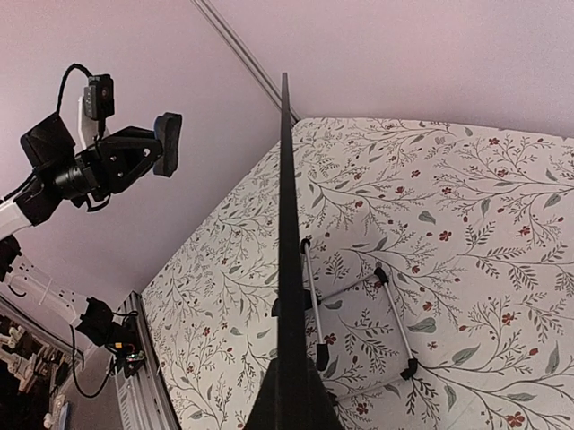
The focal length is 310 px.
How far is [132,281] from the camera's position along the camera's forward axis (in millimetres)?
809

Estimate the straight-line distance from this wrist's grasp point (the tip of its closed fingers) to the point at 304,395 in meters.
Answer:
0.038

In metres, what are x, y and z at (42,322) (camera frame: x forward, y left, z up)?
(0.677, 0.745, -0.328)

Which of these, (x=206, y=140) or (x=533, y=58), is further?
(x=206, y=140)

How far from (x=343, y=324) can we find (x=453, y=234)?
0.185 metres

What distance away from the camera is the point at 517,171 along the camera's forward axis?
0.345 metres

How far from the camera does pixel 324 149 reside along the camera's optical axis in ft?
2.296

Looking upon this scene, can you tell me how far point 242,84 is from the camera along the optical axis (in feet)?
2.777

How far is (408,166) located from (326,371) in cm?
35.1

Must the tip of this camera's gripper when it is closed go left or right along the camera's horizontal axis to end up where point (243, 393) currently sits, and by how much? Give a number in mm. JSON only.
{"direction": "left", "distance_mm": 65}

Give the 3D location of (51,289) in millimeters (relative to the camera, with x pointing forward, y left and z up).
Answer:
(486, 488, -157)

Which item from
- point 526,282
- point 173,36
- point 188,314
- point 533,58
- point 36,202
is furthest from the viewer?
point 173,36

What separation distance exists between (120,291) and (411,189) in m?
0.817

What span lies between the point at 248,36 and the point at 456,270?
2.486ft

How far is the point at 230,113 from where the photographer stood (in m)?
0.851

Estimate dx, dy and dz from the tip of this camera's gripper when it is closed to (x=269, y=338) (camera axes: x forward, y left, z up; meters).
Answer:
(0.331, 0.030, -0.131)

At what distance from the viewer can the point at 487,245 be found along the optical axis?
0.316 m

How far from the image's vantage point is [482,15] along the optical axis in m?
0.300

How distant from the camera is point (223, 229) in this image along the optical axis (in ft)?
2.381

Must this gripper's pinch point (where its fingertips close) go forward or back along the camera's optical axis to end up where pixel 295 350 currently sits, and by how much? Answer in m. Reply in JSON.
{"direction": "back", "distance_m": 0.029}

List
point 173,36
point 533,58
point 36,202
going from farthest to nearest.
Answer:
point 173,36 > point 36,202 > point 533,58

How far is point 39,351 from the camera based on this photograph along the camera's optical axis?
3.238 ft

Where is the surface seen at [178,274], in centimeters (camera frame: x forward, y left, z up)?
(71.5, 27.2, -15.0)

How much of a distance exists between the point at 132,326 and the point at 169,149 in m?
0.553

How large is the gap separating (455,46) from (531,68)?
0.125 m

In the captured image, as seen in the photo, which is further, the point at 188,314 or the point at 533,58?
the point at 188,314

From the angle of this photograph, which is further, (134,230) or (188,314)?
(134,230)
